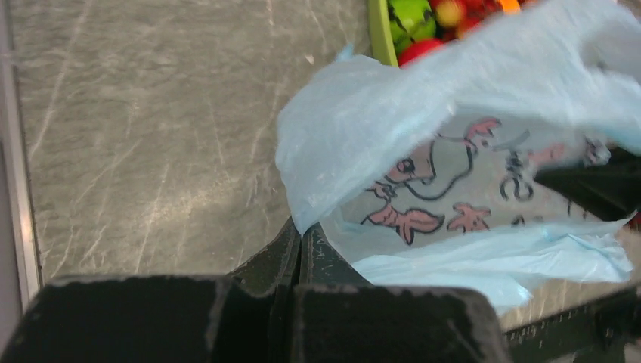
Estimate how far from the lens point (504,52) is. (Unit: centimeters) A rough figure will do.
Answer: ~15 centimeters.
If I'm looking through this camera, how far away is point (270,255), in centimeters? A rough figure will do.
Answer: ~10 centimeters.
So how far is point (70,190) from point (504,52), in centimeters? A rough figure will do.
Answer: ~40 centimeters.
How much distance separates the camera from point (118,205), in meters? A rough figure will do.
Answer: ~0.35 meters.
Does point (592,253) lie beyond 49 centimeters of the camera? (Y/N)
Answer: N.
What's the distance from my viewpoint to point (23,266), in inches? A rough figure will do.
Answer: ~13 inches.
